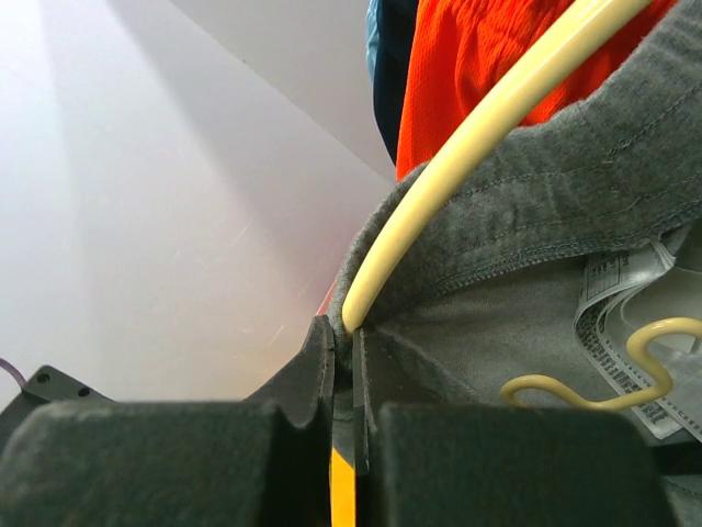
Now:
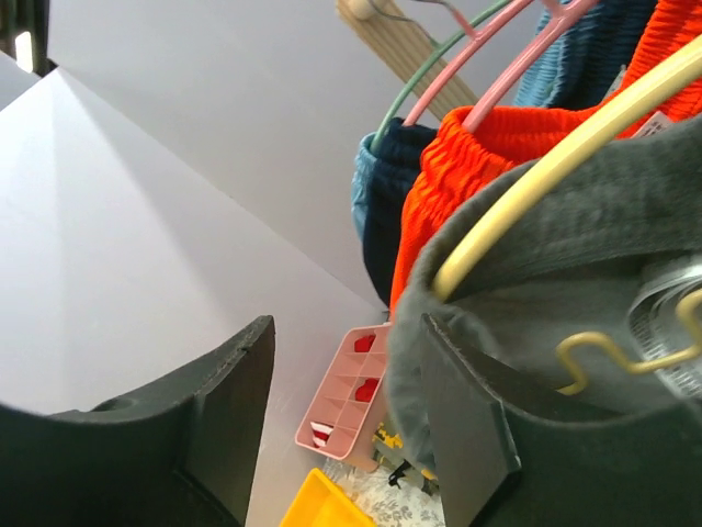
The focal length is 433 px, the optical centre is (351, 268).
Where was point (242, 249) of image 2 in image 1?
[258, 122]
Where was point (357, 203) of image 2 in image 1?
[371, 44]
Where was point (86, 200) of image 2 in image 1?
[81, 59]
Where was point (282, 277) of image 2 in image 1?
[301, 154]
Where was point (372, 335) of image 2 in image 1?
hidden
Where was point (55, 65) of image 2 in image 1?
out of view
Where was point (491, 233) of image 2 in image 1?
moved
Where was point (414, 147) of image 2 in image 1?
out of view
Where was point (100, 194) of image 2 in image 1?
[96, 53]
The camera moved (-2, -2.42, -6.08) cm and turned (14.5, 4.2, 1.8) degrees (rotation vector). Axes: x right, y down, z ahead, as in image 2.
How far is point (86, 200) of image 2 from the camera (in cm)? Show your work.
Match in image 1: (81, 59)
Lens distortion: small
Without the rotation = (81, 59) rotated by (-14.5, -4.2, -1.8) degrees = (55, 184)
Disparity in x = 55 − 86 = -31 px
Pixels from centre = 55 − 351 = -296 px
Depth = (focal length × move right − pixels from centre × move ahead) ÷ disparity = (433 × (-2) − (-296) × (-6.08)) ÷ (-31) = (-866 − 1799.68) ÷ (-31) = -2665.68 ÷ (-31) = 86.0 cm
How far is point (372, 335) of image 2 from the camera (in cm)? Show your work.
Match in image 1: hidden, so can't triangulate
Depth ≈ 104.1 cm
